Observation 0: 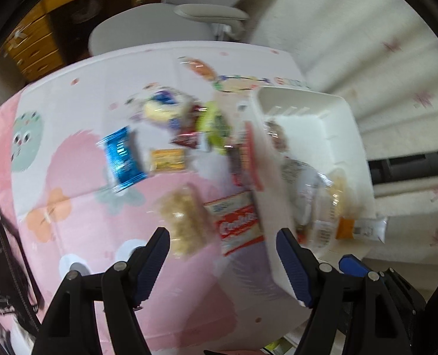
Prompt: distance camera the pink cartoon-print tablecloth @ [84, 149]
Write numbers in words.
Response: Two hundred eleven millimetres.

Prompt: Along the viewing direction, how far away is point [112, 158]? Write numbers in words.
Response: Two hundred four millimetres.

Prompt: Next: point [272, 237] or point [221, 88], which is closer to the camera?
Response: Point [272, 237].

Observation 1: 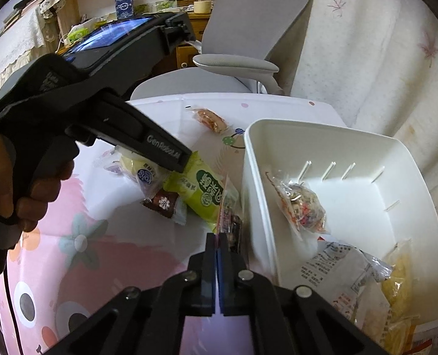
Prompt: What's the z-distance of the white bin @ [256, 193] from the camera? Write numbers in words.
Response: One hundred sixteen millimetres.

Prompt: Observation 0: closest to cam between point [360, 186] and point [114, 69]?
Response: Point [114, 69].

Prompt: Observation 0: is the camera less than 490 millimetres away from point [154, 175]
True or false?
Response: True.

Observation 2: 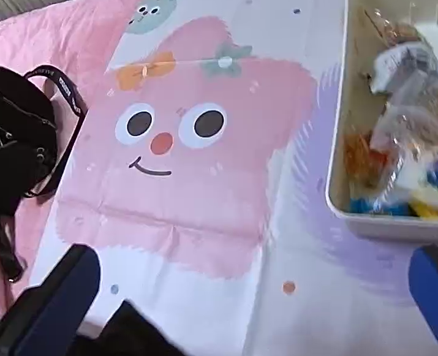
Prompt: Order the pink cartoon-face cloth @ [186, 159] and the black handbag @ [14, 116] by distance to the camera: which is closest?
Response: The pink cartoon-face cloth.

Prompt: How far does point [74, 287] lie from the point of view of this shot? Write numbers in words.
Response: One hundred three millimetres.

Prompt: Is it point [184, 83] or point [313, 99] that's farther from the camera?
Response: Point [184, 83].

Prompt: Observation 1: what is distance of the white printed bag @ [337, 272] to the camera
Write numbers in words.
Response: One hundred six millimetres.

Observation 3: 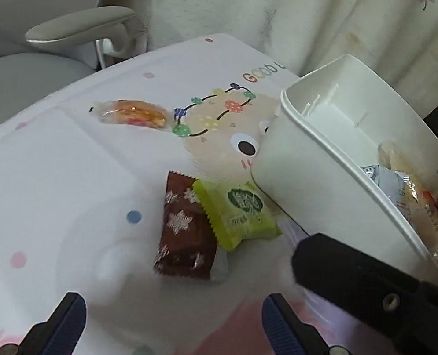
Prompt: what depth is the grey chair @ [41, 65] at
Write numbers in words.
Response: Five hundred forty-eight millimetres.

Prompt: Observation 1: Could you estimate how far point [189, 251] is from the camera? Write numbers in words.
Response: One hundred seventy-two millimetres.

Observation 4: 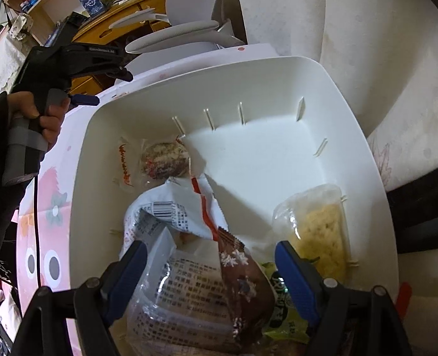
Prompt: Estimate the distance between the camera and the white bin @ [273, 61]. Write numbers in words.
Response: One hundred fifty-seven millimetres.

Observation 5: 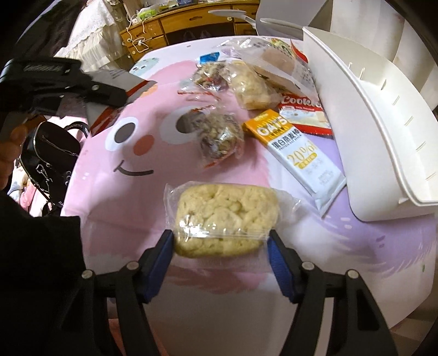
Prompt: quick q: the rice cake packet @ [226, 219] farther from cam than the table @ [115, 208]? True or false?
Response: False.

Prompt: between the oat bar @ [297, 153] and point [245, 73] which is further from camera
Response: Point [245, 73].

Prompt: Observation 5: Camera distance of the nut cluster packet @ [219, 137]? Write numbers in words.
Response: One hundred fifty-three millimetres.

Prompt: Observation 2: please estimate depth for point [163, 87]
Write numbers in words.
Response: Five hundred fifty-one millimetres.

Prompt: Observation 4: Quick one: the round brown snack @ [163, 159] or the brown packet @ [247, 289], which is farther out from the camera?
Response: The round brown snack.

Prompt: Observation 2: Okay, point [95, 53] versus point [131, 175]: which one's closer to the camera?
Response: Point [131, 175].

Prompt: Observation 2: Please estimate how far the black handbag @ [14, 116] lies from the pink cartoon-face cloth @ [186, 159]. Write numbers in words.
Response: Four hundred seventy millimetres.

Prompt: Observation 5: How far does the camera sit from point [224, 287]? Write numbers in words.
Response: One hundred thirty-two millimetres.

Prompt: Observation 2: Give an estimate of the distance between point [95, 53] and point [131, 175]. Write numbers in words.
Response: Five hundred twelve millimetres.

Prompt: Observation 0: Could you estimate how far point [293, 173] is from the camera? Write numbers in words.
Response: Two hundred forty-three millimetres.

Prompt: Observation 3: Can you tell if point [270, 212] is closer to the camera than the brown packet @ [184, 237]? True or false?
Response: False.

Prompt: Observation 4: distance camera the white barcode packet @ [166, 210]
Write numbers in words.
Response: One hundred forty-two millimetres.

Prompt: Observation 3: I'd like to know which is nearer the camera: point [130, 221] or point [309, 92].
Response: Point [130, 221].

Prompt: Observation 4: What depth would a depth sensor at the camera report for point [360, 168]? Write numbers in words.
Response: One hundred twenty millimetres.

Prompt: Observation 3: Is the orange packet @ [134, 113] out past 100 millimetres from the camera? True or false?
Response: True.

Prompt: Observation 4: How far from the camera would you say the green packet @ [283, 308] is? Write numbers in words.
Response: One hundred twelve millimetres.

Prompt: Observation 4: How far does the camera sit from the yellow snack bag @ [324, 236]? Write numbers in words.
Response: One hundred forty-four millimetres.

